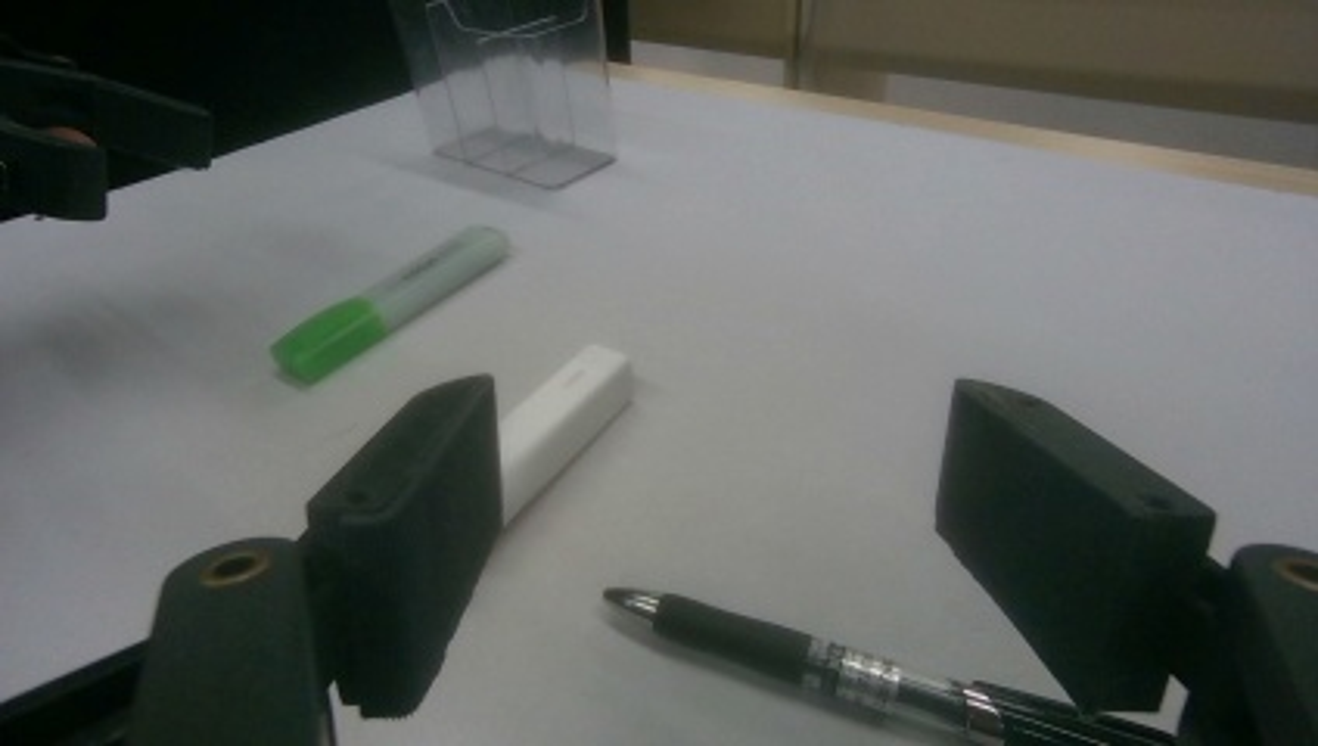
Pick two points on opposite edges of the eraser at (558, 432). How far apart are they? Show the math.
True span ~ 2.4 cm
Edge pixels: (526, 400), (579, 453)
Span in pixels = sqrt((579 - 526)**2 + (453 - 400)**2) = 75 px
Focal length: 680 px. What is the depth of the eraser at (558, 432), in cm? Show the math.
Depth = focal length * true span / span in pixels = 680 * 2.4 / 75 = 21.8 cm
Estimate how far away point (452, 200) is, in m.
0.402
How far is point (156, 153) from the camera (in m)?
0.273
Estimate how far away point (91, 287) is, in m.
0.347
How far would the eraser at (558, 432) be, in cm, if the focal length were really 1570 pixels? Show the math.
Depth = focal length * true span / span in pixels = 1570 * 2.4 / 75 = 50.2 cm
